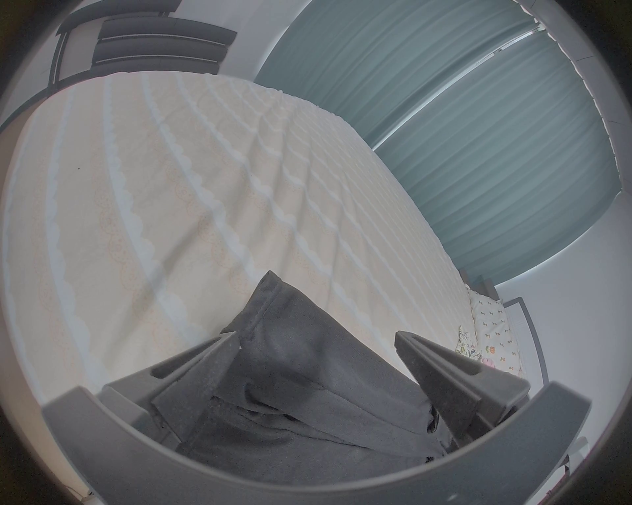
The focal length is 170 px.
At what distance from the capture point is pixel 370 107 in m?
1.096

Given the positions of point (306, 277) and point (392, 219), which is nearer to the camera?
point (306, 277)

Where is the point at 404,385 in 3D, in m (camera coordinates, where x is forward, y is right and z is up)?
(0.206, 0.140, -0.207)

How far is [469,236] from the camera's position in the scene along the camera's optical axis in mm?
1224

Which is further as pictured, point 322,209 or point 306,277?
point 322,209

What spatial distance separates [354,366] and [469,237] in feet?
5.712

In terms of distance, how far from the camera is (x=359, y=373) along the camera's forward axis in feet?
0.544

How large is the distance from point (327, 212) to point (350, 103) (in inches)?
58.97

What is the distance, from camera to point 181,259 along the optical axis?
0.120 meters

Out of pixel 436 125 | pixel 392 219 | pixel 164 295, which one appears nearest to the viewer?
pixel 164 295

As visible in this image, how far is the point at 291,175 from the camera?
0.266 m

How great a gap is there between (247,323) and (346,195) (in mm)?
324

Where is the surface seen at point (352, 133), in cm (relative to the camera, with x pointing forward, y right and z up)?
(86.8, 21.6, 70.0)

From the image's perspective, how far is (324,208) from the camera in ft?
0.928

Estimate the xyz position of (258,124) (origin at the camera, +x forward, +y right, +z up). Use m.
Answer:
(0.286, -0.114, 0.258)

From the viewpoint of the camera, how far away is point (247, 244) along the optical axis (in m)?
0.166

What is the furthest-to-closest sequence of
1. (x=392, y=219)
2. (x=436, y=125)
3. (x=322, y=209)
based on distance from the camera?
(x=436, y=125), (x=392, y=219), (x=322, y=209)

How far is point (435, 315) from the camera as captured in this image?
0.414 metres

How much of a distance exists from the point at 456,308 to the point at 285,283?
0.869 m

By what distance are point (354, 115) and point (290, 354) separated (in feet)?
5.487

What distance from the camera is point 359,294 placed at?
0.786 feet

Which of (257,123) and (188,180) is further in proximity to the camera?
(257,123)

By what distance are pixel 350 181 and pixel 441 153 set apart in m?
1.238
